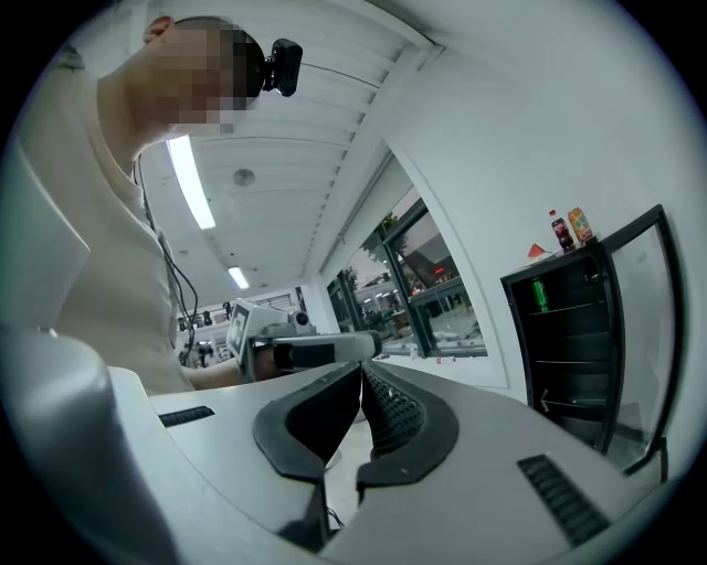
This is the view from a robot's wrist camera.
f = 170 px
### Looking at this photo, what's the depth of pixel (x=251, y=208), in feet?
6.4

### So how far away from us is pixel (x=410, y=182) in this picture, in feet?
4.7

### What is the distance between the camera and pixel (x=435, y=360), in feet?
4.9

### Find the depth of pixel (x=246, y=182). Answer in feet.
3.9

